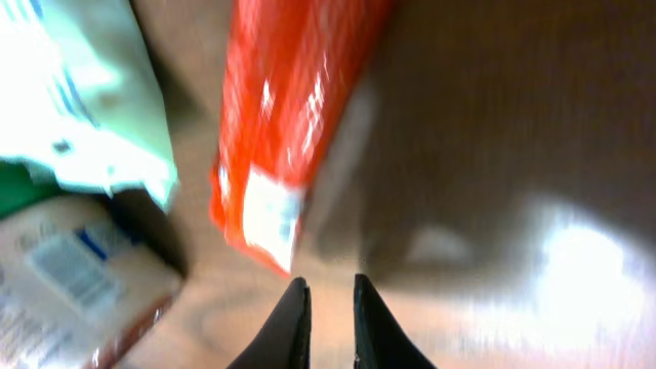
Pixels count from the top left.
Tell me how to nudge the arm so it's aiming right at the red packet at pixel (292, 113). (Unit: m) No need to be exact. Reply in plain English. -> 0.01 m to the left and 0.06 m up to line up with the red packet at pixel (292, 113).
